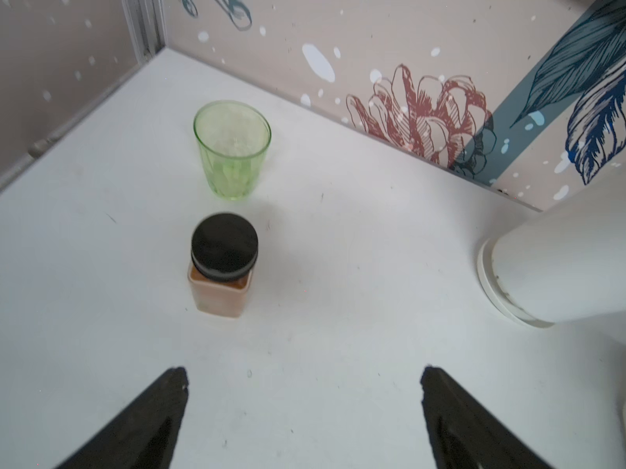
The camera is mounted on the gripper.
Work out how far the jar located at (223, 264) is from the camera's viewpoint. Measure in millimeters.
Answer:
162mm
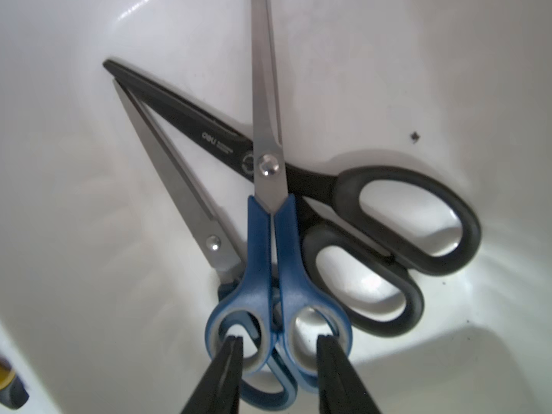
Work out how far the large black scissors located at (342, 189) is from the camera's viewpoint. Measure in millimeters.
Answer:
114mm
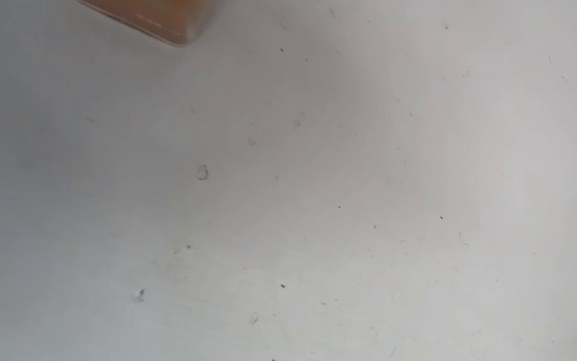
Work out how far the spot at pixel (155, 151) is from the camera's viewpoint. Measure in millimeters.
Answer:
177mm
